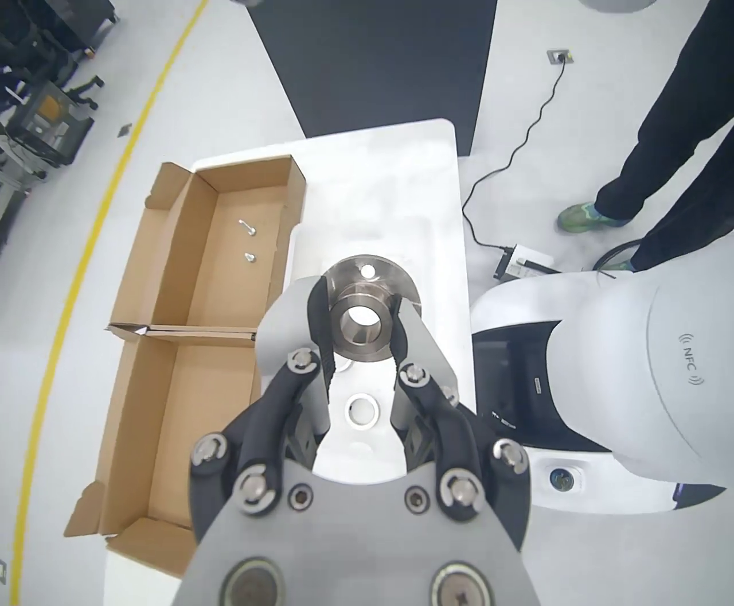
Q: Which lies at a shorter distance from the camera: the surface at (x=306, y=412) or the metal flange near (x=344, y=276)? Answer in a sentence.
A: Of the surface at (x=306, y=412) and the metal flange near (x=344, y=276), the lower depth value goes to the surface at (x=306, y=412).
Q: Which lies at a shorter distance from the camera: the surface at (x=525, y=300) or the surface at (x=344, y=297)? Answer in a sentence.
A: Of the surface at (x=525, y=300) and the surface at (x=344, y=297), the lower depth value goes to the surface at (x=344, y=297).
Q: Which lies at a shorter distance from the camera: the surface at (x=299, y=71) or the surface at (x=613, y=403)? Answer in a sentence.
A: Of the surface at (x=299, y=71) and the surface at (x=613, y=403), the lower depth value goes to the surface at (x=613, y=403).
